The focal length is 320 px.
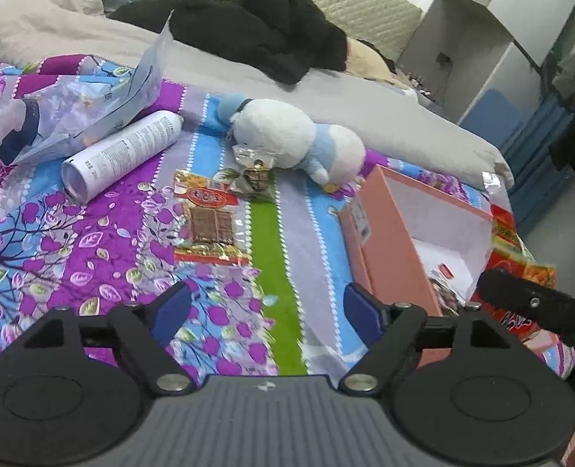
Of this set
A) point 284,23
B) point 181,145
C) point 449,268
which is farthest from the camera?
point 284,23

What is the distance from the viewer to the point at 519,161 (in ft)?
6.726

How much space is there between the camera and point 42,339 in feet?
0.224

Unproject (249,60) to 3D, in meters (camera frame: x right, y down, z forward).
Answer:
(-0.087, -0.411, 0.678)

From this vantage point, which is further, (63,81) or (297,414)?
(63,81)

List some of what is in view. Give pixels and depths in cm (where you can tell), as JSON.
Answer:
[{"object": "clear plastic pouch", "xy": [90, 116]}, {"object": "flat brown snack pack", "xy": [211, 219], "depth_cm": 40.6}, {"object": "white tube", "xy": [125, 151], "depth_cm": 35.6}, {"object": "plush toy", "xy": [294, 138], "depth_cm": 46.9}, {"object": "smaller pack", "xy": [253, 174], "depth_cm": 44.0}]

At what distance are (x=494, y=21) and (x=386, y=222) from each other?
76.19 inches

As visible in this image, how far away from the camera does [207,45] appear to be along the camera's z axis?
2.049 ft

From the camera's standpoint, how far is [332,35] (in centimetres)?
79.7

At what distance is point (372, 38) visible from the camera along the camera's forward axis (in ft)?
5.577

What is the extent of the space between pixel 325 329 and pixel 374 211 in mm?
179

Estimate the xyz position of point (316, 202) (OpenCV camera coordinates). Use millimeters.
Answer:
(48, -51, 525)

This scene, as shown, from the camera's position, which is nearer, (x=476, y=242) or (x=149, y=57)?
(x=149, y=57)

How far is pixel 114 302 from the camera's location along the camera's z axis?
0.875 ft

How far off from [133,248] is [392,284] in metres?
0.301

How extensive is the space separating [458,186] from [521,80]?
161.8 centimetres

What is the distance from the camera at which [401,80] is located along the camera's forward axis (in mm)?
1283

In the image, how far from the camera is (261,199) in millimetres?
471
